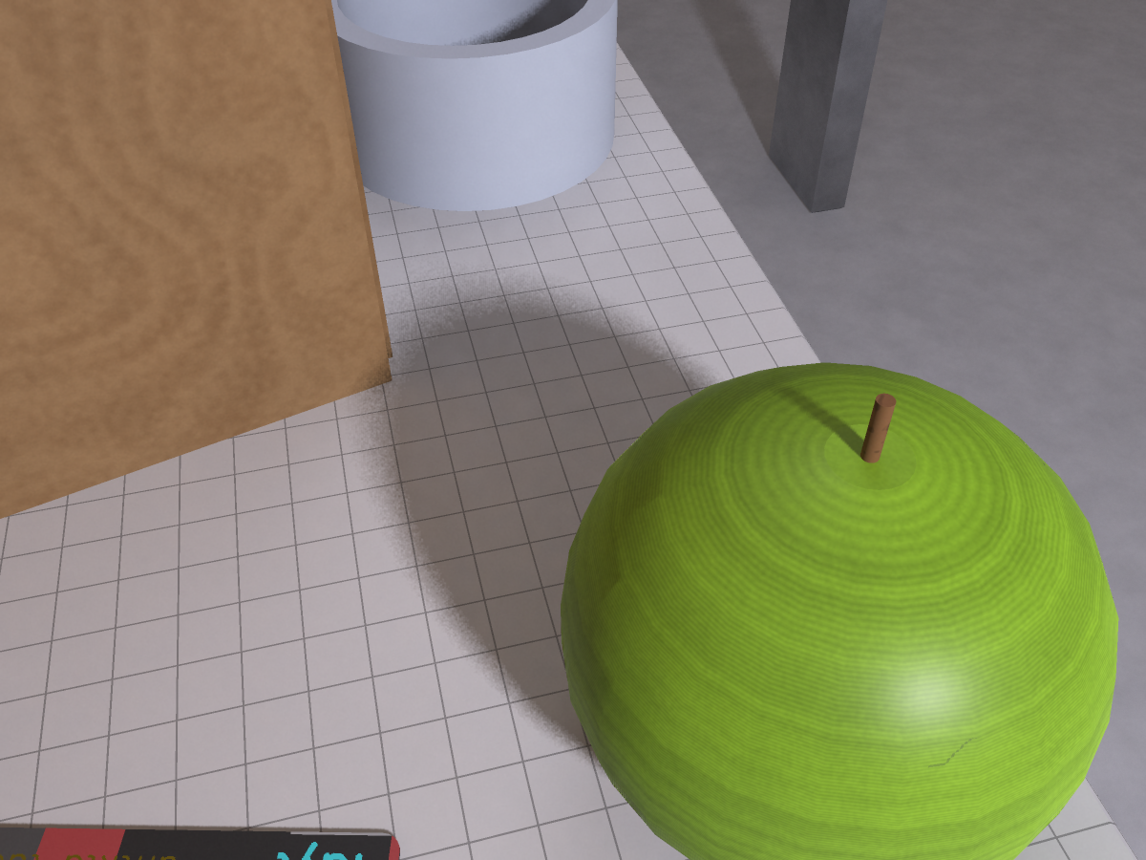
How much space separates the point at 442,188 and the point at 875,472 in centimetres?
20.5

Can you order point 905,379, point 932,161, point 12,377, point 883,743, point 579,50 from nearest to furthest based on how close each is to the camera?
point 883,743, point 905,379, point 12,377, point 579,50, point 932,161

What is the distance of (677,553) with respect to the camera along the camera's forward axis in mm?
137

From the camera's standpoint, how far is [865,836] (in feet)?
0.423

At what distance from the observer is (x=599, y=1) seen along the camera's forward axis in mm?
305

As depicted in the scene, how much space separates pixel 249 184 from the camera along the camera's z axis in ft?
0.686

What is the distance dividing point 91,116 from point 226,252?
3.9 centimetres

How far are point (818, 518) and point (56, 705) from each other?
15.1cm

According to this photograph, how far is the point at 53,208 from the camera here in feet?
0.633

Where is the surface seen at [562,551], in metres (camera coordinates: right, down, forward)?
(-0.002, 0.026, 0.223)

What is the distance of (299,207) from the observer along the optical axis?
0.714ft

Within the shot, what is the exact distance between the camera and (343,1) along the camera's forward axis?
1.043 ft

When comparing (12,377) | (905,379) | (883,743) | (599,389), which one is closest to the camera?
(883,743)

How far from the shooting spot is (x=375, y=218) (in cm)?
31.2

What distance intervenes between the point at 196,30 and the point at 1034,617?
16.6 cm

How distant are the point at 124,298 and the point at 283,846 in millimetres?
111

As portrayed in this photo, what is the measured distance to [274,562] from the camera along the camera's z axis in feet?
0.726

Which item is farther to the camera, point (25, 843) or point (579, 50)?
point (579, 50)

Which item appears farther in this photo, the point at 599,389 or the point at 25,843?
the point at 599,389

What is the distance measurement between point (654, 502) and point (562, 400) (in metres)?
0.114

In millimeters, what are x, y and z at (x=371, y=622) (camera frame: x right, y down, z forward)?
(-41, 39, 211)

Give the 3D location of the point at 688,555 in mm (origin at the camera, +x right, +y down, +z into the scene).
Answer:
(15, 16, 135)
